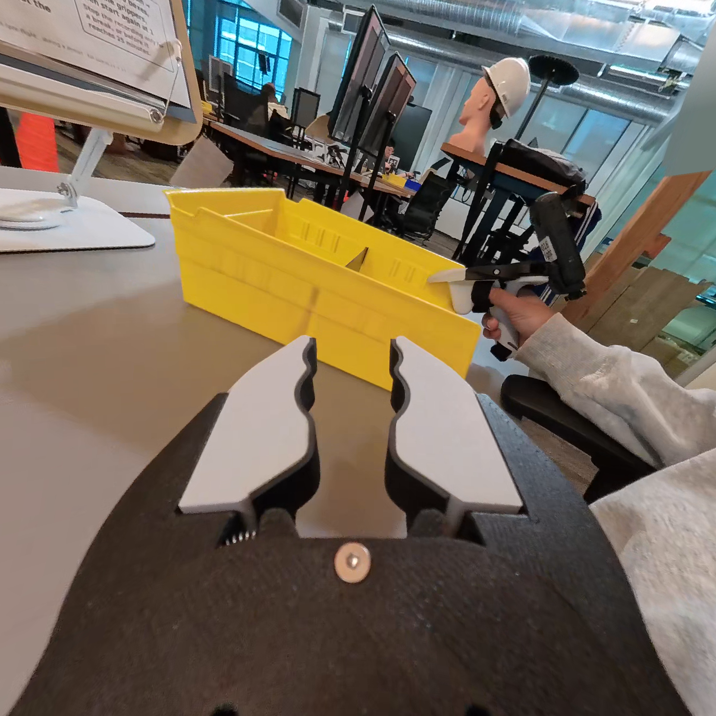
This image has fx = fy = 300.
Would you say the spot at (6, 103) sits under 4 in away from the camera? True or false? false
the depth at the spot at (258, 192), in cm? 36.4 cm from the camera.
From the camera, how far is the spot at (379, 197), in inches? Its depth is about 157.7 in.
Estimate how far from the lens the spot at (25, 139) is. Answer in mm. 1975 mm or so.
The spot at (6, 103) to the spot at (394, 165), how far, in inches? That's roughly 191.5 in.
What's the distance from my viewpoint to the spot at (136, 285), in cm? It's roughly 30.5 cm from the lens.
